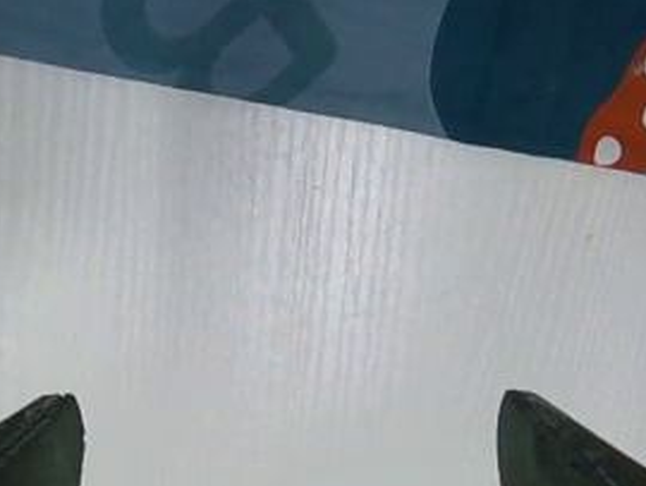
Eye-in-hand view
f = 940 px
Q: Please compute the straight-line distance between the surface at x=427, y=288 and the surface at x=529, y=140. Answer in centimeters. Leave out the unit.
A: 5.4
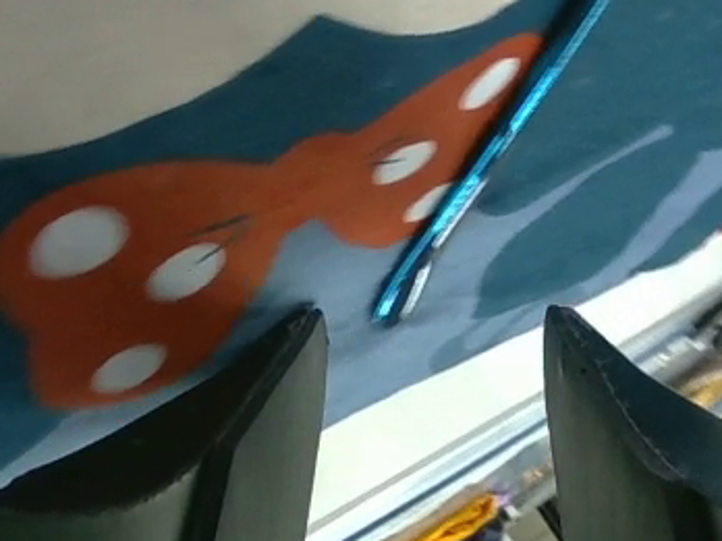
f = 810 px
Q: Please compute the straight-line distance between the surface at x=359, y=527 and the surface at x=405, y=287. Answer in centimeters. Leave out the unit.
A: 31.6
